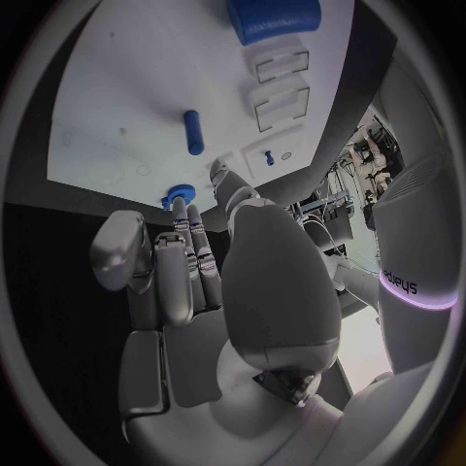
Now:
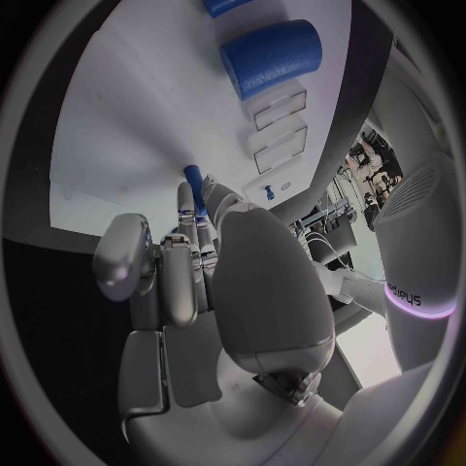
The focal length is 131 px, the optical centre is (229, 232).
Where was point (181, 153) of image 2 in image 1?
[183, 98]
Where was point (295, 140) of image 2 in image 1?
[297, 102]
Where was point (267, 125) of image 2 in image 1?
[269, 79]
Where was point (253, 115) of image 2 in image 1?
[256, 66]
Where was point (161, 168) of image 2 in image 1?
[162, 113]
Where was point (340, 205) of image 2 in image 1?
[340, 196]
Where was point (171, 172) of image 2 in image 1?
[171, 117]
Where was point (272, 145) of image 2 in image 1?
[273, 100]
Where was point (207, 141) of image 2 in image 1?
[209, 89]
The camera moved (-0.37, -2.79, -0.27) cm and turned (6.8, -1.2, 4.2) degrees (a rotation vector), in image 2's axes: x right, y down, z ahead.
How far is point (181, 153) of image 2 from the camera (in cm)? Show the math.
Same point in image 1: (183, 98)
Lens distortion: too large to triangulate
Depth by eye ≈ 11.5 cm
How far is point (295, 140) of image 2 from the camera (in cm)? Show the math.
Same point in image 1: (297, 102)
Lens distortion: too large to triangulate
Depth by eye ≈ 12.3 cm
